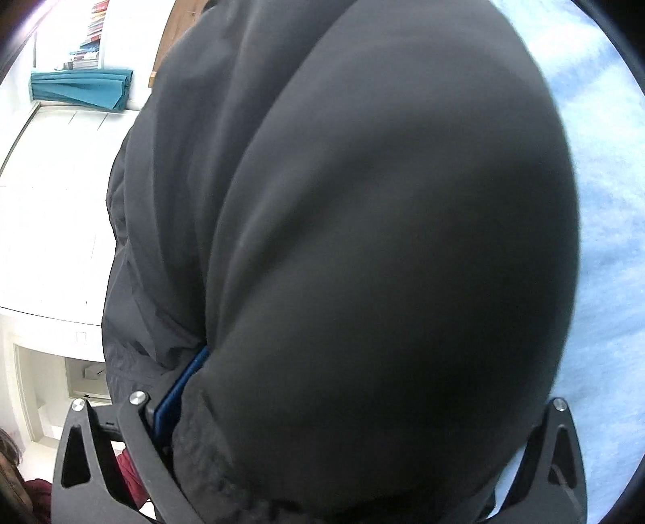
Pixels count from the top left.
distance camera the surface at (153, 416) ~5.3 cm
